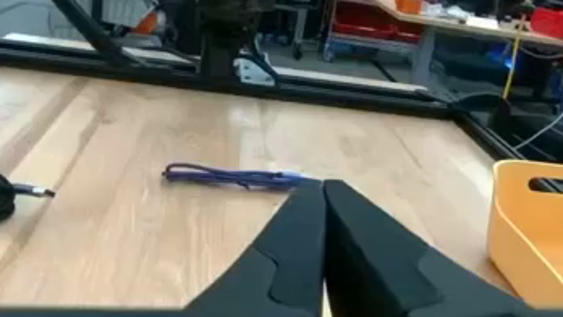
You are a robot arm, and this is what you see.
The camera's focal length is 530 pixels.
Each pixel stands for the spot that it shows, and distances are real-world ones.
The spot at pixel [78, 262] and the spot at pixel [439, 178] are 39.3cm apart.
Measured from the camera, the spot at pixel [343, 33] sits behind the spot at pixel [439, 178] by 404.9cm.
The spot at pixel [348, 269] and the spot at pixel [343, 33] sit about 473.2cm from each other.
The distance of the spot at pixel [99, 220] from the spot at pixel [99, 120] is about 20.7cm.
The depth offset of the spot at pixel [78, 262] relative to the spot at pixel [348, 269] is 27.9cm.
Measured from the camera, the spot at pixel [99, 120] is 58.5cm away.
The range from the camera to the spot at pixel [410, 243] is 7.7cm.
